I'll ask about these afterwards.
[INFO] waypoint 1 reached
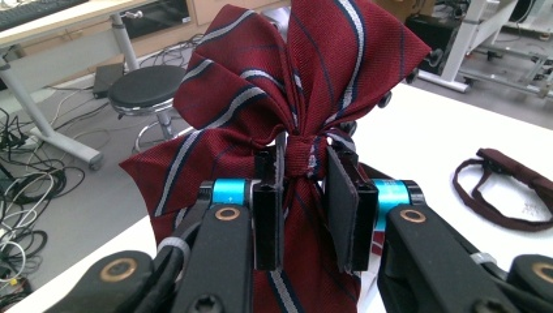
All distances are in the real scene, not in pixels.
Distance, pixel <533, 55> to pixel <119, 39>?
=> Around 267.3 cm.
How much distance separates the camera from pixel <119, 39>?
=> Around 157.3 cm.
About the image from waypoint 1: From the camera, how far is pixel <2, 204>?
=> Around 115.6 cm.
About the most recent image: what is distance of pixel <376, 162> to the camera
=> Around 40.8 cm.
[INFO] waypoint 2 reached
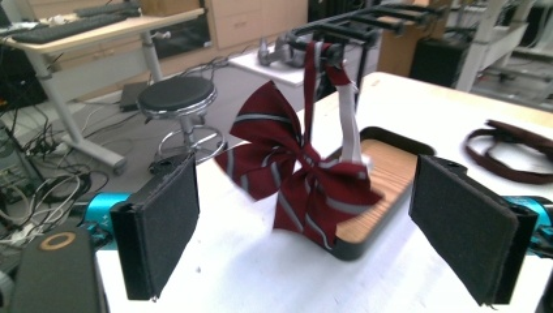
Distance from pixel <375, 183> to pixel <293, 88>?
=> Around 184.9 cm.
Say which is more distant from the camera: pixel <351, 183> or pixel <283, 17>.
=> Pixel <283, 17>.
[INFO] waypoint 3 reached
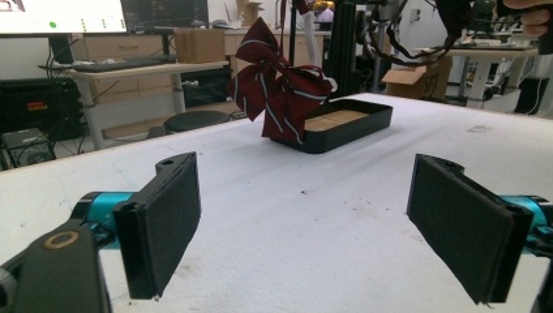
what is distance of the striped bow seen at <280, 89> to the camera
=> Around 35.1 cm.
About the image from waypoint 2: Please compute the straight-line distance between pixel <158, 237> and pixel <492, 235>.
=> Around 8.1 cm.
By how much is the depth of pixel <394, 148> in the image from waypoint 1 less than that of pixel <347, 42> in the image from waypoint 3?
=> 146.6 cm.
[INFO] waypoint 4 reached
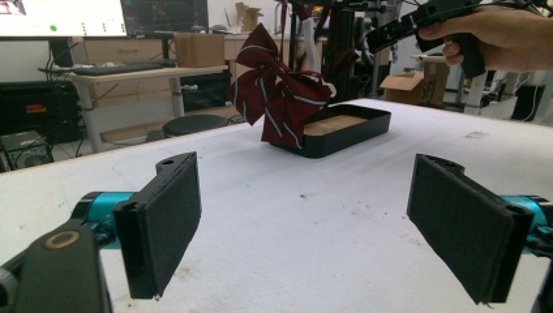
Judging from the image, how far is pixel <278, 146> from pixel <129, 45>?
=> Around 230.8 cm.
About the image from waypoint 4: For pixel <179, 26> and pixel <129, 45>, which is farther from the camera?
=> Pixel <129, 45>.
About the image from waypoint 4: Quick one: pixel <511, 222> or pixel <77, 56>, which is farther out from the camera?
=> Pixel <77, 56>.
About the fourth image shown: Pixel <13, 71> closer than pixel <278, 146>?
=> Nope.
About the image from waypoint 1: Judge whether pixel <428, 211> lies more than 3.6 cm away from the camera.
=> Yep.
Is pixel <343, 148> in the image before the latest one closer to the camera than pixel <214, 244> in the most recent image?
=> Nope.
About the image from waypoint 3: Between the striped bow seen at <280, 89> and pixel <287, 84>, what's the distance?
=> Around 1.3 cm.
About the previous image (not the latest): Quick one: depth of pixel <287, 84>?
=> Around 34.1 cm.
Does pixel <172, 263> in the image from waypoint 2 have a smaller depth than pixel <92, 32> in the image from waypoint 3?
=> Yep.
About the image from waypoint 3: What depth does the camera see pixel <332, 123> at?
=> Around 44.9 cm.
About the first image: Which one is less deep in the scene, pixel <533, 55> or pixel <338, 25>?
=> Pixel <338, 25>.
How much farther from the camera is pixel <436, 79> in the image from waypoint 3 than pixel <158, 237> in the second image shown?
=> 221.7 cm.
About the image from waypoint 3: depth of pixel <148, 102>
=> Around 184.1 cm.
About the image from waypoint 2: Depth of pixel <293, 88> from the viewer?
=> Around 210.8 cm.
